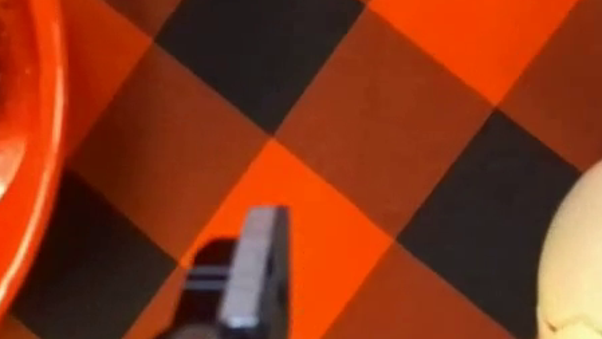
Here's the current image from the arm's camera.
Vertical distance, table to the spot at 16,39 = 0.0 centimetres.
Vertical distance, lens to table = 24.2 centimetres.
